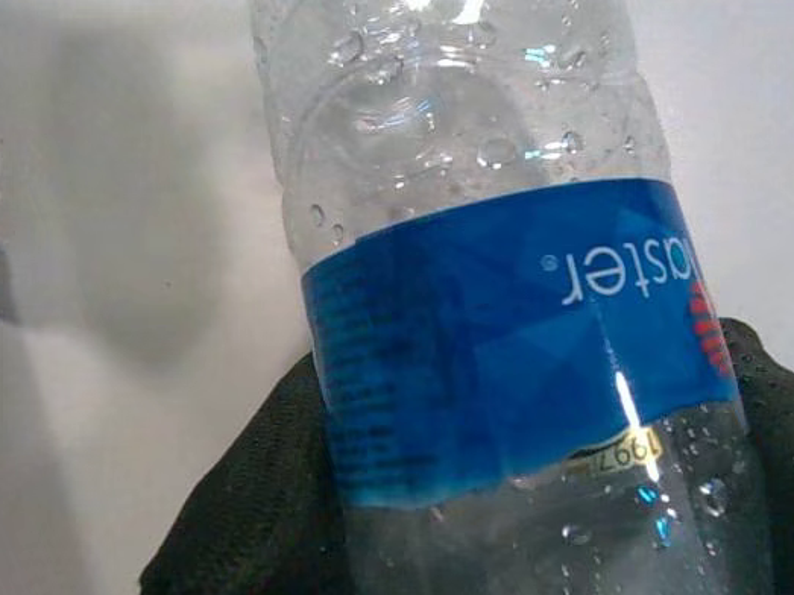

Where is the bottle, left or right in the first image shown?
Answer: right
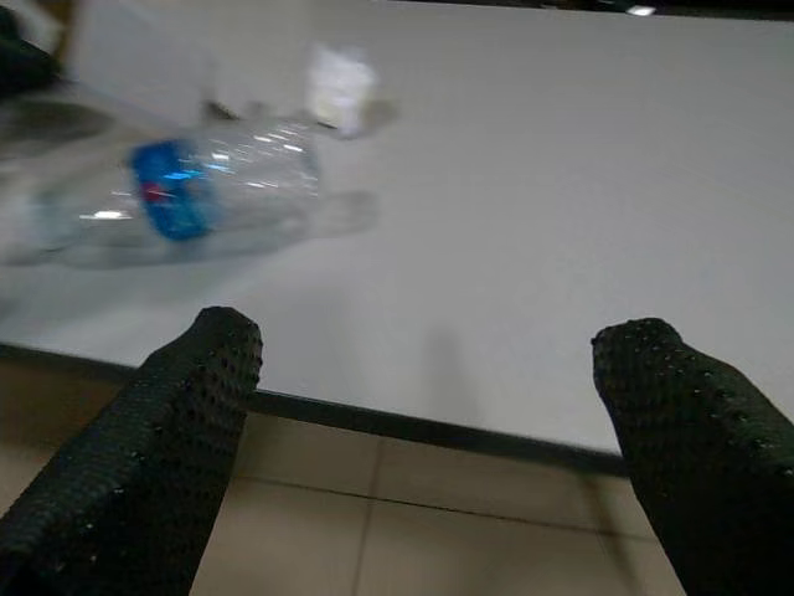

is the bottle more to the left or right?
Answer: left
